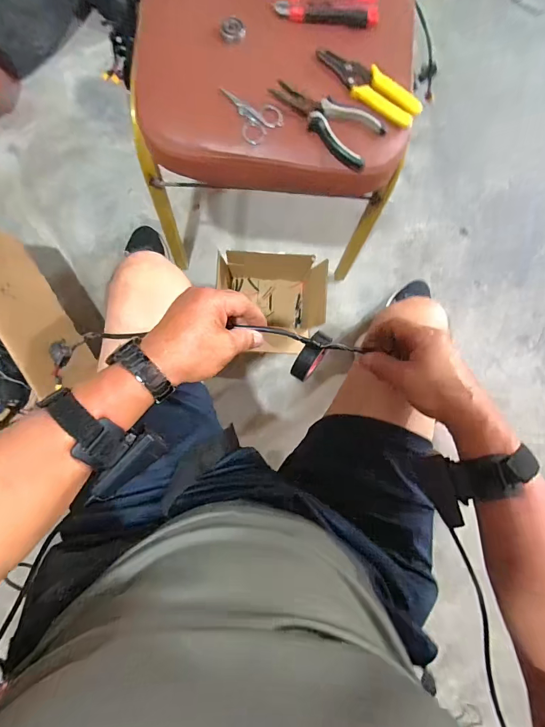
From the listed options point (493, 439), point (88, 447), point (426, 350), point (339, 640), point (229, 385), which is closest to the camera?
point (339, 640)

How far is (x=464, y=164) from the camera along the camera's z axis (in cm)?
95.8

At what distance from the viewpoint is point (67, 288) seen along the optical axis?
84.6 cm

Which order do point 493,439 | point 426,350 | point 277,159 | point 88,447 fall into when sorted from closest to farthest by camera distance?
1. point 88,447
2. point 493,439
3. point 426,350
4. point 277,159

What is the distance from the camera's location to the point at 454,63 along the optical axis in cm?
99.5

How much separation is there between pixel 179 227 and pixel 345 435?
689mm

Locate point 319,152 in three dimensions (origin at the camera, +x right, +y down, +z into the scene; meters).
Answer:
(0.062, -0.278, 0.478)

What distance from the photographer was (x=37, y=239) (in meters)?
0.86

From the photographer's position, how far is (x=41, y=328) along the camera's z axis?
633 millimetres

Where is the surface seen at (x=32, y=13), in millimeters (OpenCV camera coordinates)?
(-605, -880, 910)

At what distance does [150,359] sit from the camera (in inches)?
12.09

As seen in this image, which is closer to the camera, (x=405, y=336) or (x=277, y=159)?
(x=405, y=336)

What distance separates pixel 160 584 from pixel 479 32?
1.47 meters

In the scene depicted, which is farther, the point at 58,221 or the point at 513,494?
the point at 58,221

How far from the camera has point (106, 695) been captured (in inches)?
6.85

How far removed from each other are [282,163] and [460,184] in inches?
28.04

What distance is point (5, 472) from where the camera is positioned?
9.61 inches

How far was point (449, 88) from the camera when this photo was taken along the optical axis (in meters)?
0.98

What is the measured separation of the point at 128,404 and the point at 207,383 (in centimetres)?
55.9

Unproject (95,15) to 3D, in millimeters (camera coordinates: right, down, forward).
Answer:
(-452, -890, 925)

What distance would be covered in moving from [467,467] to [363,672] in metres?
0.21

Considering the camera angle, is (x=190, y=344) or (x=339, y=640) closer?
(x=339, y=640)

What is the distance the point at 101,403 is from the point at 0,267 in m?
0.48
